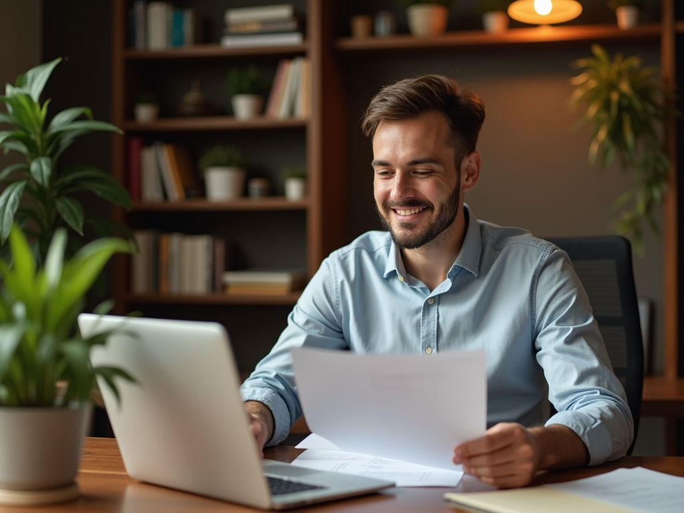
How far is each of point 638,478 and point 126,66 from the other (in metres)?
2.88

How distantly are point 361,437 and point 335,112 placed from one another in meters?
2.39

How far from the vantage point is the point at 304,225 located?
3.55m

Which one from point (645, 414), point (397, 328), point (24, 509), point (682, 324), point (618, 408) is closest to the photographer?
point (24, 509)

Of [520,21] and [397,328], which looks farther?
[520,21]

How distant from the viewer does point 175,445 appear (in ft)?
3.48

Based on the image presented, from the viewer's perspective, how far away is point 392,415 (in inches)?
42.9

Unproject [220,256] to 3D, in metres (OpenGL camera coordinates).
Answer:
(-0.51, 0.00, -3.39)

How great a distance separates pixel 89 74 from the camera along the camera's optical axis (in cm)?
364

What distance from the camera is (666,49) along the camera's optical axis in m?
3.08

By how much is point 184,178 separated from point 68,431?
2535 mm

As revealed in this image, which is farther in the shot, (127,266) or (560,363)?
(127,266)

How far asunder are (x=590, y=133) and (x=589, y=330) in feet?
6.53

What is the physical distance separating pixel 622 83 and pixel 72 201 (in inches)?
80.1

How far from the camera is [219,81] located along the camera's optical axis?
3.60 meters

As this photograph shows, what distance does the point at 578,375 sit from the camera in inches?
56.9

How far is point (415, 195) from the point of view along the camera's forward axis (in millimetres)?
1729

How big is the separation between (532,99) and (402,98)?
1.81 metres

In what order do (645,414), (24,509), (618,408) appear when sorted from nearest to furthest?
1. (24,509)
2. (618,408)
3. (645,414)

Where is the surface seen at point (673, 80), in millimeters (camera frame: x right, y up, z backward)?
(1288, 684, -3121)

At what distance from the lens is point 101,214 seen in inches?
143

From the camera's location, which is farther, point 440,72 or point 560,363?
point 440,72

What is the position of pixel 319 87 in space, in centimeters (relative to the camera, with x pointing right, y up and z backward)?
(-9, 67, -319)
